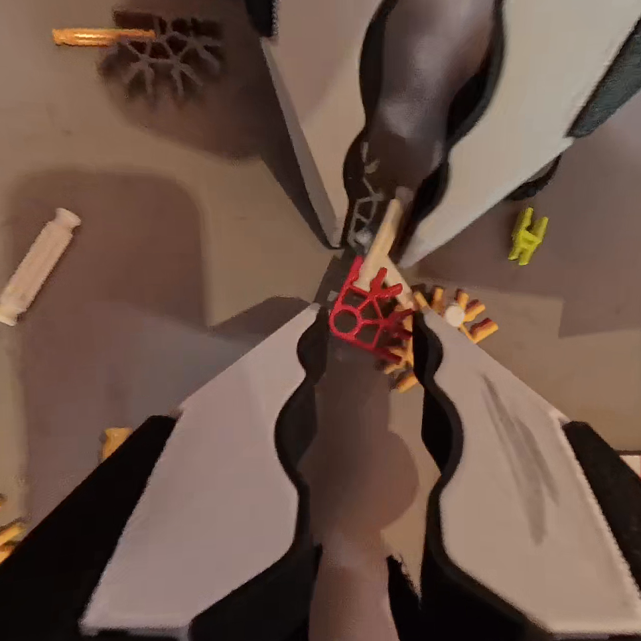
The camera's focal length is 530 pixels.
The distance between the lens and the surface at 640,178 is 0.214 m.
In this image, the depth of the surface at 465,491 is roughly 0.077 m.
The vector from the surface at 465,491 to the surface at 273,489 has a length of 0.029 m.
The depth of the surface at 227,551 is 0.070 m.
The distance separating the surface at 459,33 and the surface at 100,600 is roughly 0.205 m.
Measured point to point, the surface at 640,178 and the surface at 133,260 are 0.196 m apart.
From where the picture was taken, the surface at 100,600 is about 0.065 m away.
